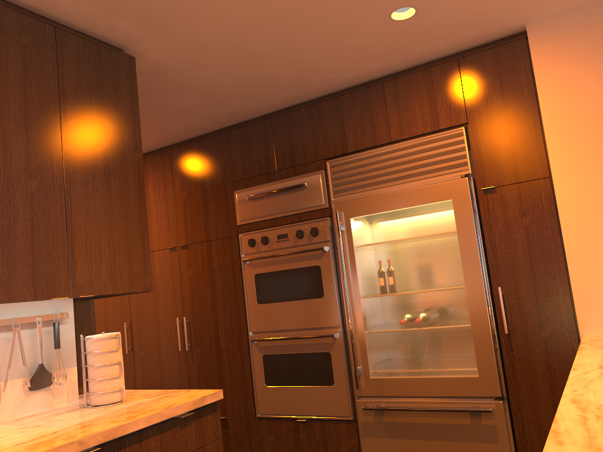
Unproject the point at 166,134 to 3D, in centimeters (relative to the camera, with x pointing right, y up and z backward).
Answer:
(-103, 70, -400)

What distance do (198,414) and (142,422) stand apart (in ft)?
1.04

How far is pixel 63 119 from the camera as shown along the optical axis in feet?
7.26

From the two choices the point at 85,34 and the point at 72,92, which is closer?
the point at 72,92

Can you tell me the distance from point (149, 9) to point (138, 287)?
1.24m

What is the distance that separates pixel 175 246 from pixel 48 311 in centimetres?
182

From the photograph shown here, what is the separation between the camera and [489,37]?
9.71ft

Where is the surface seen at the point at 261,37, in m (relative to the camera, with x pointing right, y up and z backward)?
(-0.21, 0.96, -2.66)

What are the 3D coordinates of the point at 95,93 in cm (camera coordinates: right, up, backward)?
(-94, 60, -238)

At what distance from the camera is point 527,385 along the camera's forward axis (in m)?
2.80

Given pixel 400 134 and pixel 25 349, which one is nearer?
pixel 25 349

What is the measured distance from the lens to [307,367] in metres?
3.48

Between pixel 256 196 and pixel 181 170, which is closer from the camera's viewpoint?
pixel 256 196

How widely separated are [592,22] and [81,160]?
260cm

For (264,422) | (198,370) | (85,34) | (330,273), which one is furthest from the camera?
(198,370)

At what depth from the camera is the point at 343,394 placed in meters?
3.33

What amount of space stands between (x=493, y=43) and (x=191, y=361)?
9.93 feet

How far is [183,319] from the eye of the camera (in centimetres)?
407

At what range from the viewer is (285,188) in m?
3.60

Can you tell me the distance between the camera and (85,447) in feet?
5.43

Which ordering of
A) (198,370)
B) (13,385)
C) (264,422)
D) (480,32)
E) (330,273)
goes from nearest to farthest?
1. (13,385)
2. (480,32)
3. (330,273)
4. (264,422)
5. (198,370)

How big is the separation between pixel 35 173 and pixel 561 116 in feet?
8.33

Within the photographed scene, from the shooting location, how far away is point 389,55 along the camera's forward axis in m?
3.04
